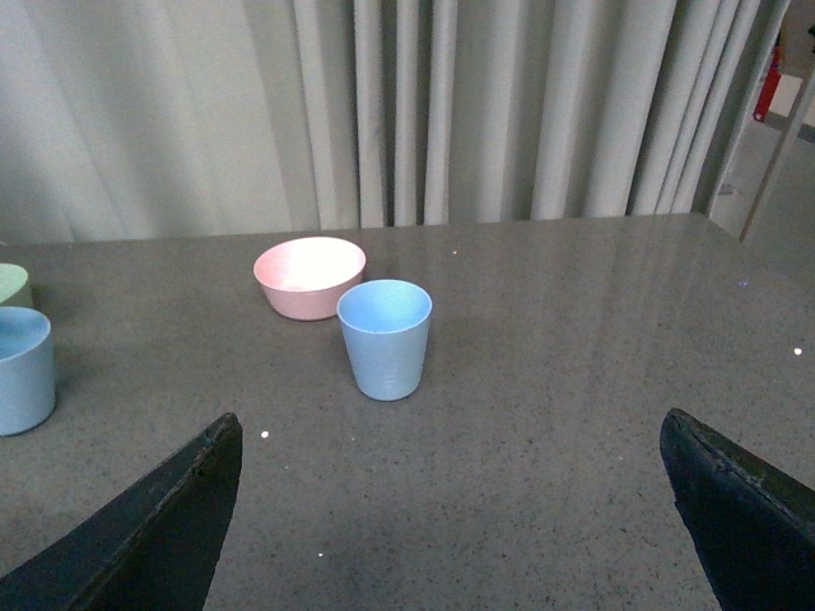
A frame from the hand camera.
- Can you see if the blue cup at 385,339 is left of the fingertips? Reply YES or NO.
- YES
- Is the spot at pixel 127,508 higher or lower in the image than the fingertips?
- lower
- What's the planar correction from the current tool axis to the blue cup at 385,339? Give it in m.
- left 0.026 m, down 0.140 m
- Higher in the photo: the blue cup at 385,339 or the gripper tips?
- the blue cup at 385,339
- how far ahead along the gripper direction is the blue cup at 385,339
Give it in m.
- approximately 0.246 m
